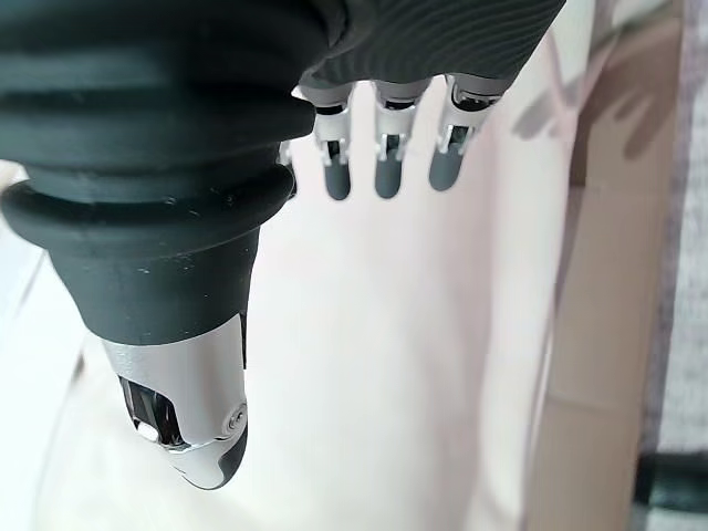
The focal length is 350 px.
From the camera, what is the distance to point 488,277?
317mm

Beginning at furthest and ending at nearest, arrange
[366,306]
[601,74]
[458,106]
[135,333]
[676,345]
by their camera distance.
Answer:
[601,74] → [676,345] → [366,306] → [458,106] → [135,333]

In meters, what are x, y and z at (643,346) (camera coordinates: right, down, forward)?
(0.284, 0.060, 0.324)

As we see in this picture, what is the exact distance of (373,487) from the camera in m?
0.282

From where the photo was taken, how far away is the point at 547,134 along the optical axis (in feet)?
1.069

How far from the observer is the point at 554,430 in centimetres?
32.8

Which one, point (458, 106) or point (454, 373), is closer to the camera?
point (458, 106)

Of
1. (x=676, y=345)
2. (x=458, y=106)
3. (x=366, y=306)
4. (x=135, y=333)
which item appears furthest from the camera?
(x=676, y=345)

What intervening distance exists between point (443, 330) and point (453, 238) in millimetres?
81

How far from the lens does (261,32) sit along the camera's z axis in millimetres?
46

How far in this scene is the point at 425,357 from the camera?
0.977ft

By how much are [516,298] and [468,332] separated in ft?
0.195

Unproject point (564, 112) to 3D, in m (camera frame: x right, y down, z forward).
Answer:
(0.216, -0.162, 0.333)

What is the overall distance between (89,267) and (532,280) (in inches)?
13.84

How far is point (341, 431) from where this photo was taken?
0.283 meters

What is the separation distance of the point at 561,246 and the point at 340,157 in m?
0.275

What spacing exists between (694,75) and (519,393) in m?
0.372

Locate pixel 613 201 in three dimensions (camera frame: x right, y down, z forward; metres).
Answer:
(0.277, -0.081, 0.351)

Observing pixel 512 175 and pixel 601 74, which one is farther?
pixel 601 74

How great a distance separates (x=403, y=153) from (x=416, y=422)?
0.224m

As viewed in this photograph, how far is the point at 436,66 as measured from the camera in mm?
88

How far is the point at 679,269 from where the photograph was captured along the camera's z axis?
1.084 feet

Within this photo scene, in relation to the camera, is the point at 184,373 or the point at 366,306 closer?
the point at 184,373
